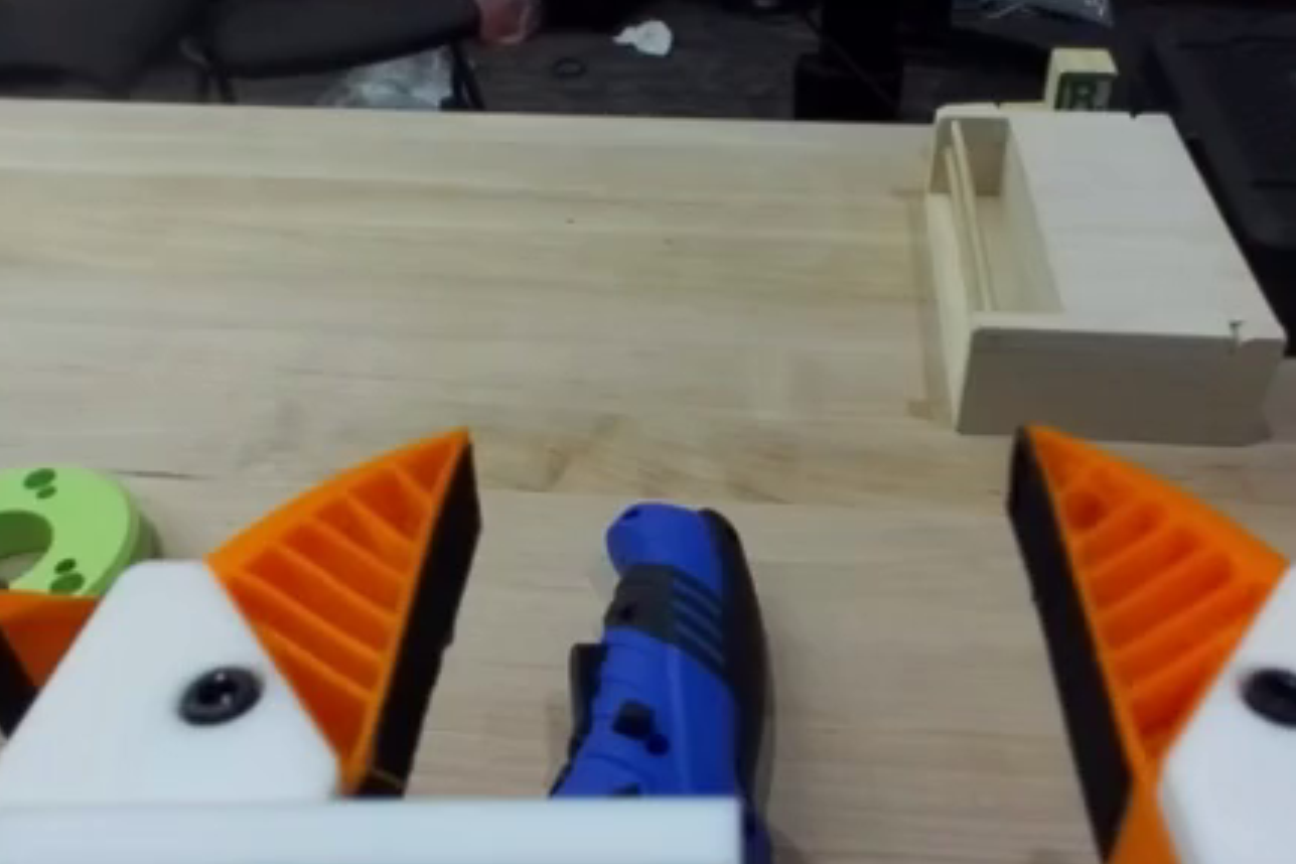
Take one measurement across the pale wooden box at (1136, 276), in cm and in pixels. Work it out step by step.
Physical size ≈ 13.9 cm
Opposite edges: (931, 268), (1254, 282)
Size in pixels = √((1254 − 931)² + (282 − 268)²) = 323 px
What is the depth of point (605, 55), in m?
2.981
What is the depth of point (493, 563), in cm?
37.9
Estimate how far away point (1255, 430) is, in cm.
42.2
